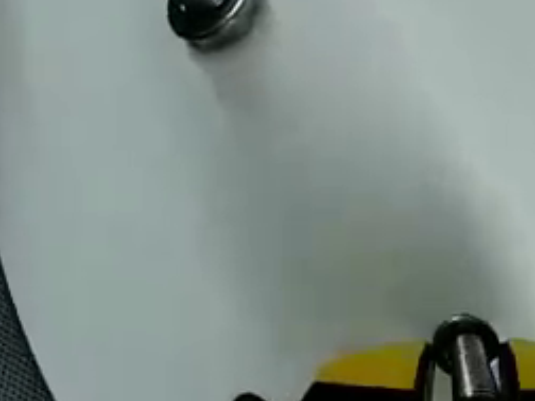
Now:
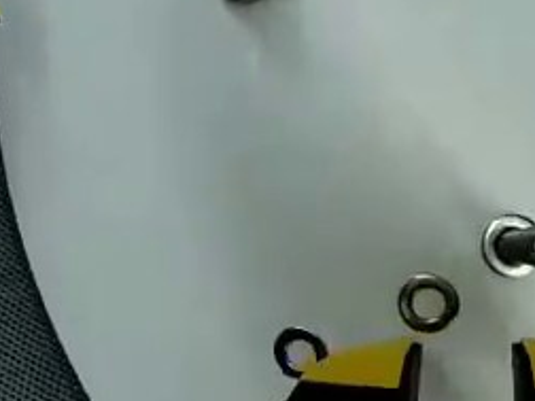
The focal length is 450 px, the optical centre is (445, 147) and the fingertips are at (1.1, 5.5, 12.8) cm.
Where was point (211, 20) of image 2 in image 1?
[177, 65]
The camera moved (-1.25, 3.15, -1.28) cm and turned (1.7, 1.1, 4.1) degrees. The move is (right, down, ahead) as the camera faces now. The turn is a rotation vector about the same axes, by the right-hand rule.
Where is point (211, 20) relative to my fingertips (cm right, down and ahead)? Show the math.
Match in image 1: (177, 65)
Lens distortion: too large to triangulate
Depth by eye: about 16.4 cm
Right of the camera: about -9.8 cm
Down from the camera: about -5.3 cm
From the fingertips = (right, down, depth) - fingertips = (-9.8, -5.3, 16.4) - (1.1, 5.5, 12.8) = (-10.9, -10.8, 3.6) cm
Between the fingers? no
